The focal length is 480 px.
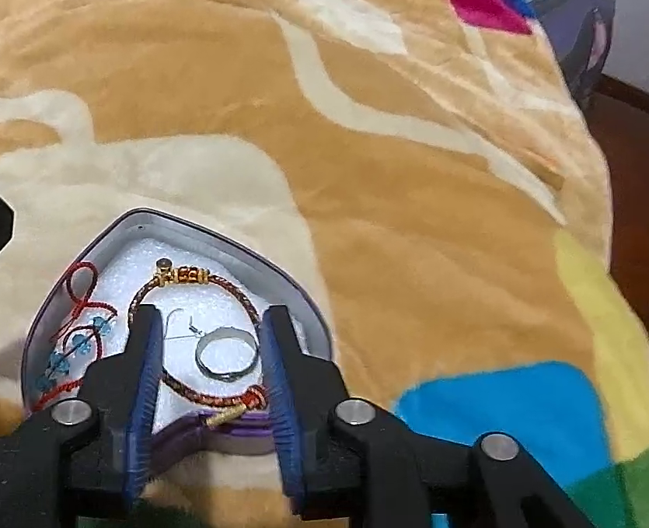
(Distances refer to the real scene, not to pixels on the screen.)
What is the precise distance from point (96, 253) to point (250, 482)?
0.099m

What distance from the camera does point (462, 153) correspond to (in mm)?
265

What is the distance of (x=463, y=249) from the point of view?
0.222m

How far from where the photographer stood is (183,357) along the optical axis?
0.500ft

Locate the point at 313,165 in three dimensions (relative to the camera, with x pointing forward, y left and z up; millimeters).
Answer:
(231, 5, 48)

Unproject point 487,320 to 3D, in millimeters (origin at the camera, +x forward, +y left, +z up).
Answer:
(201, -72, -26)

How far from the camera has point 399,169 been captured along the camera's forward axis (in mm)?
241

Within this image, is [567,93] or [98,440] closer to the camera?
[98,440]

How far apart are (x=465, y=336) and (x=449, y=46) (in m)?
0.391

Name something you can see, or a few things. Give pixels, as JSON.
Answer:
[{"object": "plain silver ring", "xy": [224, 353]}]

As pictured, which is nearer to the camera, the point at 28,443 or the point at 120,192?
the point at 28,443

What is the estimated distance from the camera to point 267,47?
0.255 m

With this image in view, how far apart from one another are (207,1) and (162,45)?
0.173 feet

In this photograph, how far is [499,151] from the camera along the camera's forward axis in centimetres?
30.2

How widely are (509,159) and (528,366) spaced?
0.543 feet

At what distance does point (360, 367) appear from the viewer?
0.185 meters

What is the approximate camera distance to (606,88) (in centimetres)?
146.7

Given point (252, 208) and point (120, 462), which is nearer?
point (120, 462)
